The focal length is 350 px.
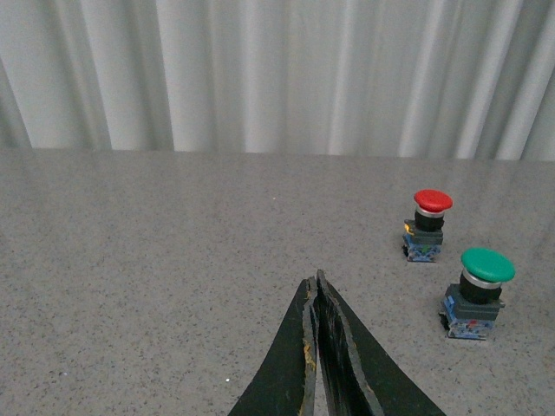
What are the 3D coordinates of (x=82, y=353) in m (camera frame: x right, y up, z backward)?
(-0.158, -0.114, -0.279)

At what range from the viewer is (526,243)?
424 millimetres

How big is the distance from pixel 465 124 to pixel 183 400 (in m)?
0.663

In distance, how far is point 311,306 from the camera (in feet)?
0.272

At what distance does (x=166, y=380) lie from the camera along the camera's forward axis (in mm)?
259

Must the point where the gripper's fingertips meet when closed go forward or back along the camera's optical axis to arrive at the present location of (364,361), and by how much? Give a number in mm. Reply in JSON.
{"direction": "back", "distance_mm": 35}

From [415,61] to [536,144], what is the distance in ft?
0.988

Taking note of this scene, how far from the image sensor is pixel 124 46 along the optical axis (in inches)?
24.31

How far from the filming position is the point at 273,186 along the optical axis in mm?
556

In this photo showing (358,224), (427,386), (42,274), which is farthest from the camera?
(358,224)

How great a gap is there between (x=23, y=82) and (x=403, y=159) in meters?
0.732

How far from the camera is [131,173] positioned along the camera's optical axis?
593mm

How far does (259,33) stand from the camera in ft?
1.925

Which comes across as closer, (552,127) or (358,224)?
(358,224)

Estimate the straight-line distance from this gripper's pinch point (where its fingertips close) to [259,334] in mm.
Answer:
214

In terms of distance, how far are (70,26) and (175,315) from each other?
591 millimetres

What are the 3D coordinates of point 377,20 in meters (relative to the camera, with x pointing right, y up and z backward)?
(0.170, 0.326, -0.581)

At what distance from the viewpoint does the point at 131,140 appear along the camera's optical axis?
2.280 ft

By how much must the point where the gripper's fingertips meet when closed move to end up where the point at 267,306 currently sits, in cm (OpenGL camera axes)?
(-1.8, -6.7, -22.6)

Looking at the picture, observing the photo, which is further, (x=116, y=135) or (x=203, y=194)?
(x=116, y=135)

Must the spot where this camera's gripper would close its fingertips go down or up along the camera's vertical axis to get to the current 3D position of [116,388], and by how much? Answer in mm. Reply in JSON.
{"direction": "down", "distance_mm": 108}

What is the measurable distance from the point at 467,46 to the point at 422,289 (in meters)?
0.481

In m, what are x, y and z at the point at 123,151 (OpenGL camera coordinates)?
(-0.308, 0.124, -0.690)

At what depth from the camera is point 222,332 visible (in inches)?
11.81

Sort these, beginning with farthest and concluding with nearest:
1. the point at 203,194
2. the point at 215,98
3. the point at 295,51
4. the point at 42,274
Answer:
the point at 215,98 > the point at 295,51 > the point at 203,194 > the point at 42,274

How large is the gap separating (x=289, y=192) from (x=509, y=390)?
1.183ft

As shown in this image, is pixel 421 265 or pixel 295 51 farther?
pixel 295 51
